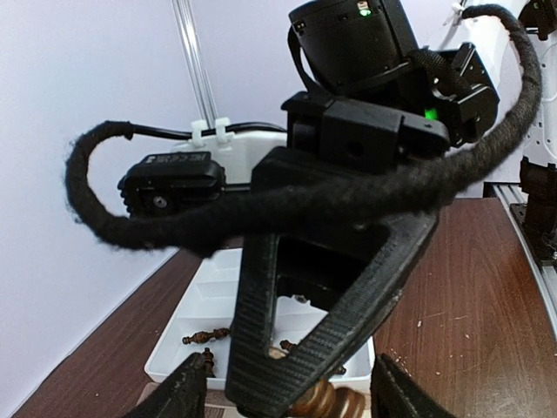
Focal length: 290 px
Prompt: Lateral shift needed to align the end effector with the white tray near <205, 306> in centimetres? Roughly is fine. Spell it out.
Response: left thirteen centimetres

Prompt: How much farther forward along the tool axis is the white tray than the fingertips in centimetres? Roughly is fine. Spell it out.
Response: twenty-eight centimetres

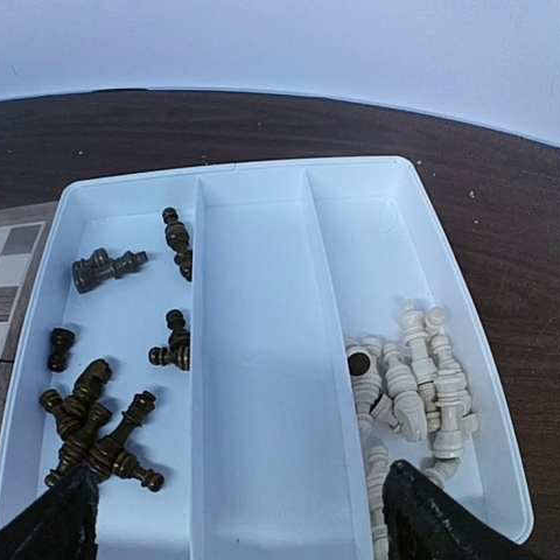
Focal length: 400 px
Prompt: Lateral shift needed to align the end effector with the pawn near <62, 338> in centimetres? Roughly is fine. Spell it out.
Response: left eleven centimetres

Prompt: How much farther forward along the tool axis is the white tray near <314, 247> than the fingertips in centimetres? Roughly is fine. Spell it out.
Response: nineteen centimetres

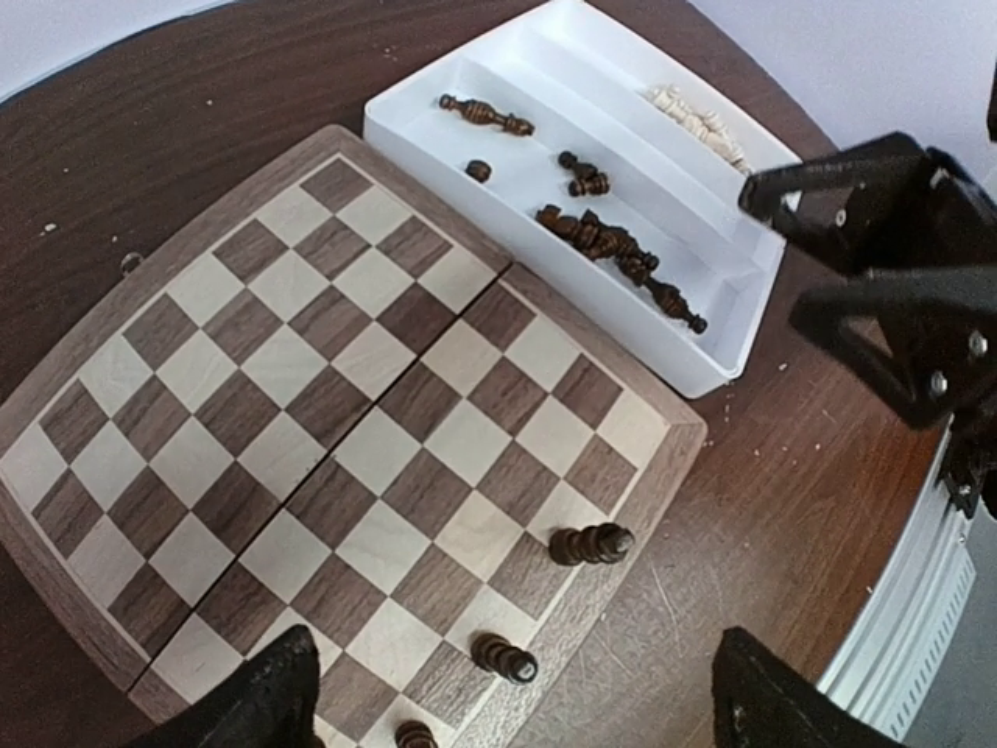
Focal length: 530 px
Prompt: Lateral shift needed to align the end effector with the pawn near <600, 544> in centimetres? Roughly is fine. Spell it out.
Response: right three centimetres

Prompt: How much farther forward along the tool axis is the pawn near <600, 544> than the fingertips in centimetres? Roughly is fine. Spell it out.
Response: nine centimetres

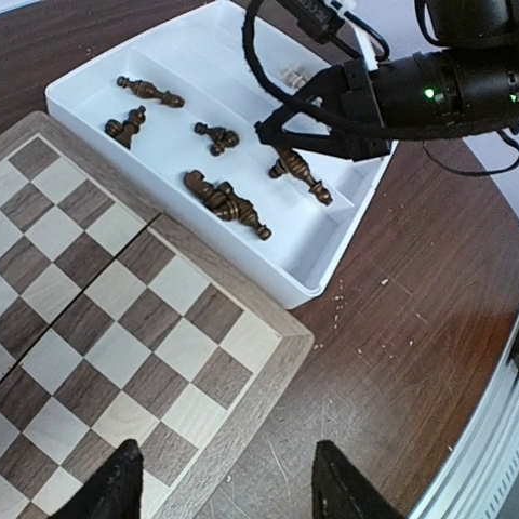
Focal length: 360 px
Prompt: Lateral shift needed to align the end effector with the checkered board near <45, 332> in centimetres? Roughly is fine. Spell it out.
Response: left eleven centimetres

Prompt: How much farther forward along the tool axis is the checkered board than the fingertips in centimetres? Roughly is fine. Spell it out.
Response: ten centimetres

